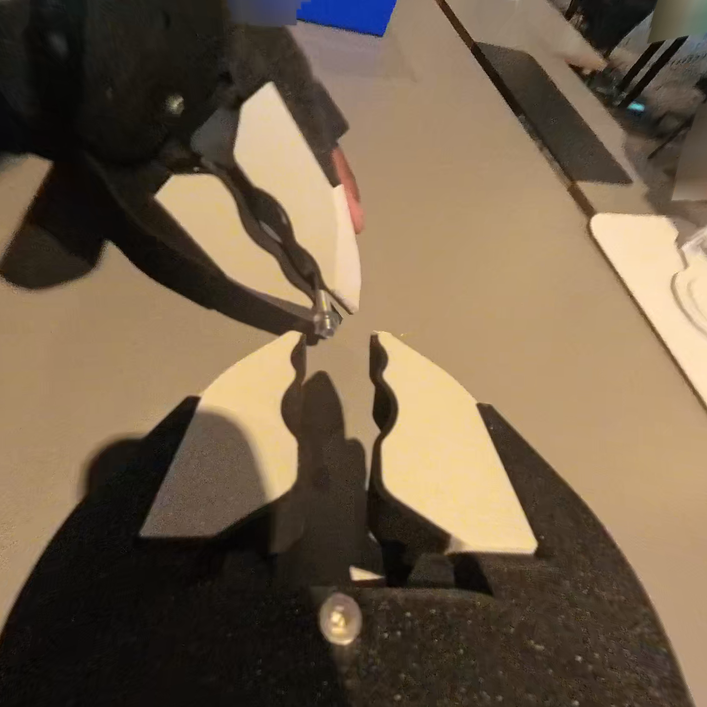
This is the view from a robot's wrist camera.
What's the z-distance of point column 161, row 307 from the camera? 7.5 inches
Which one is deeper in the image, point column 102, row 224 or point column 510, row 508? Point column 102, row 224
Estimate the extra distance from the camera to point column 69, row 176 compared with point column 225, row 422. 5.0 inches
